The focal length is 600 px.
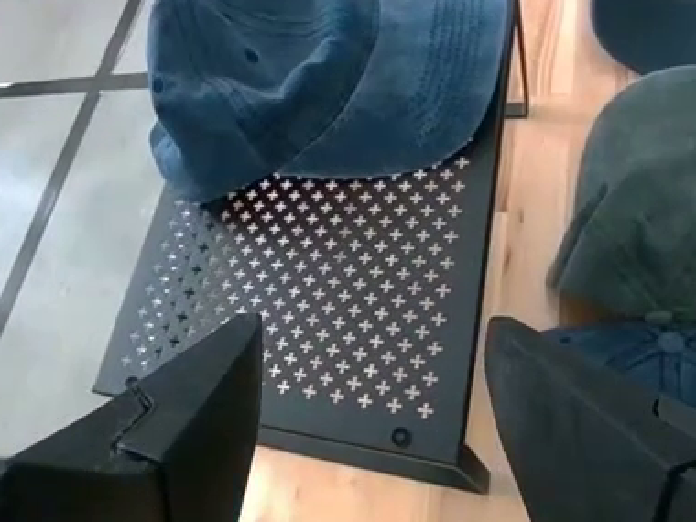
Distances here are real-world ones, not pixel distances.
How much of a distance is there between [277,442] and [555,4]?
0.488 m

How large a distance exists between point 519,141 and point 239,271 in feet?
0.948

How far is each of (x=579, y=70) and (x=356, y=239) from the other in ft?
1.030

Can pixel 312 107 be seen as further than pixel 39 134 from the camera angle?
No

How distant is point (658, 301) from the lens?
1.321 feet

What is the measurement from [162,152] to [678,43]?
17.11 inches

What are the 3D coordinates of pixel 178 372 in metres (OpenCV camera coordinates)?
(-0.023, 0.015, 0.080)

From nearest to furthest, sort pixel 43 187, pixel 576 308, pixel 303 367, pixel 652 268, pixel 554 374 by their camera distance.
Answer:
pixel 554 374 → pixel 303 367 → pixel 652 268 → pixel 576 308 → pixel 43 187

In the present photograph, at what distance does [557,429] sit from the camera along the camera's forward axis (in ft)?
0.269

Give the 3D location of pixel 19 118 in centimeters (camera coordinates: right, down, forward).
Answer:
(-127.1, -55.2, 222.1)

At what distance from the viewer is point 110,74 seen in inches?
84.35

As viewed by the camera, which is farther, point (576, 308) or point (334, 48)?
point (576, 308)

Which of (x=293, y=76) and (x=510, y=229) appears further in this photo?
(x=510, y=229)

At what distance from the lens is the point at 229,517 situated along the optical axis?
8.3cm

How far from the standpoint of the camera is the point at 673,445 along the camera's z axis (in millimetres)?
64

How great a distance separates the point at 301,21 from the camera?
37.4cm

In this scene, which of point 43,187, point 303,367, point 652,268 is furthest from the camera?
point 43,187

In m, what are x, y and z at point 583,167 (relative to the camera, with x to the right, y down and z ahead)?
(0.190, -0.076, 0.485)

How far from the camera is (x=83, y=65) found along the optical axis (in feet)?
7.307

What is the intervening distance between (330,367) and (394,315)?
45 mm

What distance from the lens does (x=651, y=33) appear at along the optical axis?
1.689 feet

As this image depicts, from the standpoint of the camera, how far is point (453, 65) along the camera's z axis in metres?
0.343

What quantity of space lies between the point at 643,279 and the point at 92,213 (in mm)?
1800
